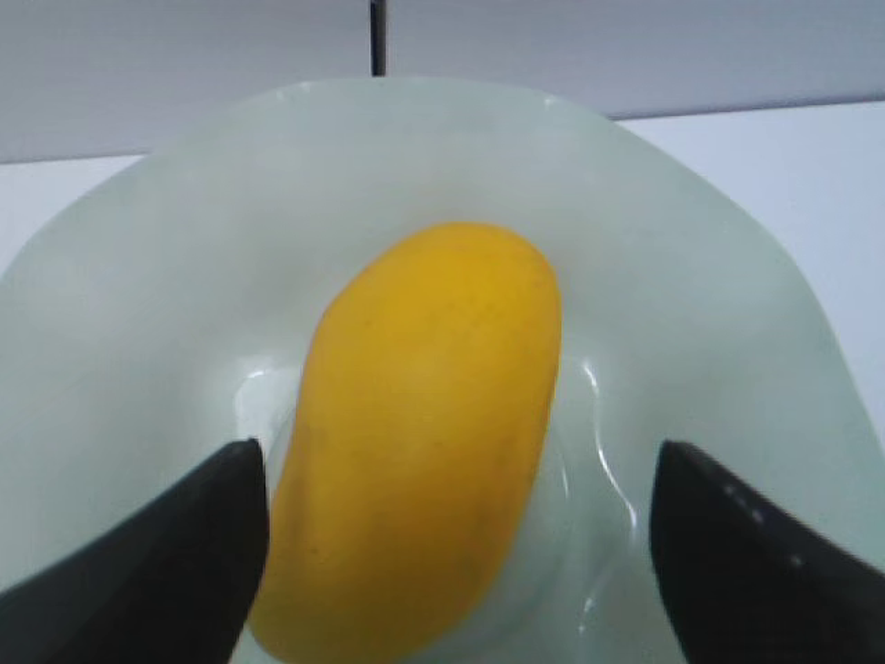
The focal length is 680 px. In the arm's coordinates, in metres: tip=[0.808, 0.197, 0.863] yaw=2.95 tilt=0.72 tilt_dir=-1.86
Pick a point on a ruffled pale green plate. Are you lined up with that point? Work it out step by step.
Ruffled pale green plate: at (692, 277)
Where the gripper would land if lowered vertically: (443, 518)
Offset right in the image ≈ 0.065 m
Offset up in the image ≈ 0.063 m
Image right, in the arm's axes = (cos(yaw), sin(yaw)) = (cos(2.95), sin(2.95)) = (-0.982, 0.190)
Image up, in the arm's axes = (-sin(yaw), cos(yaw)) = (-0.190, -0.982)
Move = offset right * image right + offset up * image up = 0.065 * (-0.982, 0.190) + 0.063 * (-0.190, -0.982) = (-0.076, -0.050) m
New position = tip + move = (0.808, 0.197) + (-0.076, -0.050) = (0.732, 0.147) m
Length of the move = sqrt((-0.076)^2 + (-0.050)^2) = 0.091 m
Lined up (within 0.02 m)? 0.091 >= 0.02, so no
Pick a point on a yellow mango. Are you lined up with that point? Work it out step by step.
Yellow mango: at (430, 417)
Where the gripper would land if lowered vertically: (443, 518)
Offset right in the image ≈ -0.003 m
Offset up in the image ≈ 0.023 m
Image right, in the arm's axes = (cos(yaw), sin(yaw)) = (cos(2.95), sin(2.95)) = (-0.982, 0.190)
Image up, in the arm's axes = (-sin(yaw), cos(yaw)) = (-0.190, -0.982)
Move = offset right * image right + offset up * image up = -0.003 * (-0.982, 0.190) + 0.023 * (-0.190, -0.982) = (-0.001, -0.023) m
New position = tip + move = (0.808, 0.197) + (-0.001, -0.023) = (0.807, 0.174) m
Length of the move = sqrt((-0.001)^2 + (-0.023)^2) = 0.023 m
Lined up (within 0.02 m)? 0.023 >= 0.02, so no
